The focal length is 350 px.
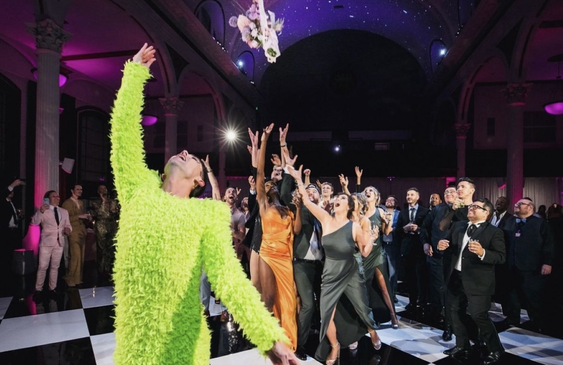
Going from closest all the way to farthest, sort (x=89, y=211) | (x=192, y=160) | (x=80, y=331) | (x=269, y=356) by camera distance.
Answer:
(x=269, y=356)
(x=192, y=160)
(x=80, y=331)
(x=89, y=211)

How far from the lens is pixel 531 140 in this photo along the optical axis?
13844mm

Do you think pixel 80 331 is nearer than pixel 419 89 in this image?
Yes

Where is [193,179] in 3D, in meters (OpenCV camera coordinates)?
(-0.35, -0.01, 1.39)

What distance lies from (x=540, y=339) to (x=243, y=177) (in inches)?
538

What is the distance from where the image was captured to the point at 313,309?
3.27 meters

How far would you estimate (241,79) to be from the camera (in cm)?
1401

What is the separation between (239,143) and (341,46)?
6.90 m

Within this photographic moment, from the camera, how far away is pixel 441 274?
4305mm

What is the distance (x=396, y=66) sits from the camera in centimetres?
1711

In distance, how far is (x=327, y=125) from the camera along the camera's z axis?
699 inches

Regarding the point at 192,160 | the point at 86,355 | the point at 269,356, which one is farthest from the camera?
the point at 86,355

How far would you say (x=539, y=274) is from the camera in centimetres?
423

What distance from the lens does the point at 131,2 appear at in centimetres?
717

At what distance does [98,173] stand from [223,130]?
451 cm

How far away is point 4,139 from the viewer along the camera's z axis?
28.3ft

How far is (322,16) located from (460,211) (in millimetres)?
13998

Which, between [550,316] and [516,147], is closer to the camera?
[550,316]

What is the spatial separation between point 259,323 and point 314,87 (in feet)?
57.4

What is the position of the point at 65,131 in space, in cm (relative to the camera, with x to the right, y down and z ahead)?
(-645, -152, 1051)

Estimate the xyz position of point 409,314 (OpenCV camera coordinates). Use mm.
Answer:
(1651, 1697, 4539)

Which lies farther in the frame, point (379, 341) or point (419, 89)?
point (419, 89)

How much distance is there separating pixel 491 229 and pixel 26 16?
9374 millimetres
